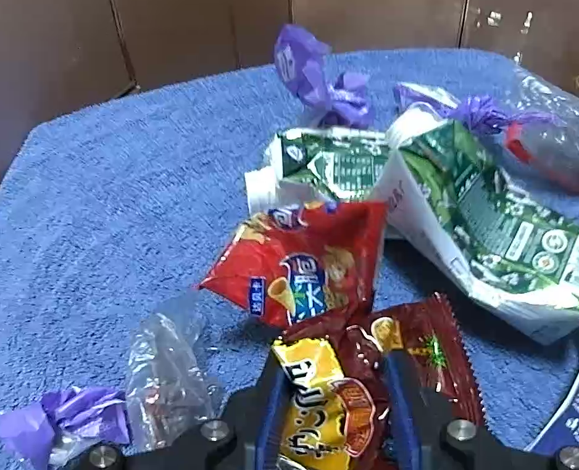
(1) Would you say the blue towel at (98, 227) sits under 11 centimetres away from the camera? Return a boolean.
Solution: false
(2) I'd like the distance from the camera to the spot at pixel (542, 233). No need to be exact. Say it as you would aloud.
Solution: fifteen centimetres
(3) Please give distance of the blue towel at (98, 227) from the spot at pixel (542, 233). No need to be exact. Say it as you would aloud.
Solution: twenty-seven centimetres
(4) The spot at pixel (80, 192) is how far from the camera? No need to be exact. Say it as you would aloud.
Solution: twenty-seven centimetres
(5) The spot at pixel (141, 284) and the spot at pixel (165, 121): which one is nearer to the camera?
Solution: the spot at pixel (141, 284)
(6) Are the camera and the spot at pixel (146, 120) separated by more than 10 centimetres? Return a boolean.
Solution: true
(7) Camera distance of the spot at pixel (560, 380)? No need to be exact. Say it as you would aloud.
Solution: fourteen centimetres
